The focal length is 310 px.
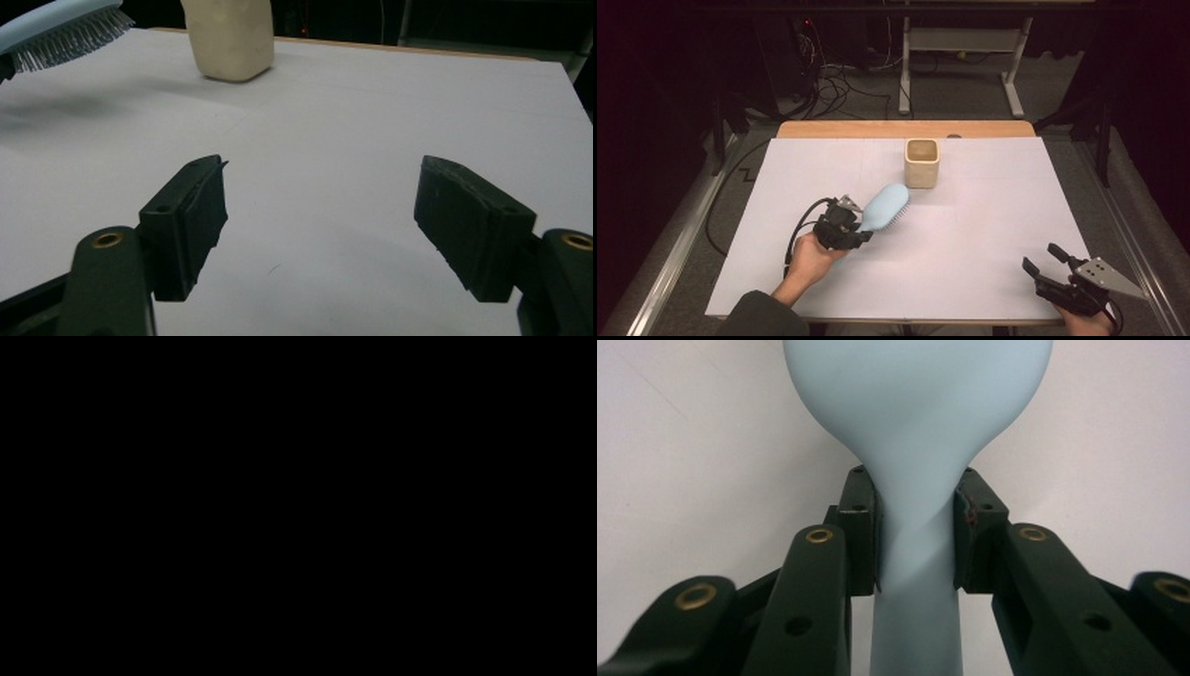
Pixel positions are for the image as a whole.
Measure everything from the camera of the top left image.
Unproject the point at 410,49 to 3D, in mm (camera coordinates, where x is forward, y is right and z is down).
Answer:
(490, 185, -191)

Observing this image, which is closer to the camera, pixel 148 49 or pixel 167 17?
pixel 148 49

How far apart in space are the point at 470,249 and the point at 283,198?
13.1 cm

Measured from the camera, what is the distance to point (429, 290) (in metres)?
0.142

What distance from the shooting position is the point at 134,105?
0.324 metres

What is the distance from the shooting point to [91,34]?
0.278 m

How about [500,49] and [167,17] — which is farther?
[500,49]

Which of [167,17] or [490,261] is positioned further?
[167,17]

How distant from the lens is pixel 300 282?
0.488 feet

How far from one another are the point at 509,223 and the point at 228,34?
318mm

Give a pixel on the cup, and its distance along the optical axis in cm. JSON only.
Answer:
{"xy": [230, 38], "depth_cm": 32.2}

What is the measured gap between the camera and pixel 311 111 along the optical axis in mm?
293

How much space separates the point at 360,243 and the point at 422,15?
1.586 meters

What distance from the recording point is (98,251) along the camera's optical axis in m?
0.062

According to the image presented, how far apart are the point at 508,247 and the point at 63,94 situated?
44.8 cm

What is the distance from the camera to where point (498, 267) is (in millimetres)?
71

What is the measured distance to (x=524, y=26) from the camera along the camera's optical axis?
127.6 cm

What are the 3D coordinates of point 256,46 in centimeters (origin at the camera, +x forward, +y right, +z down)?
(34.7, -4.5, -13.8)
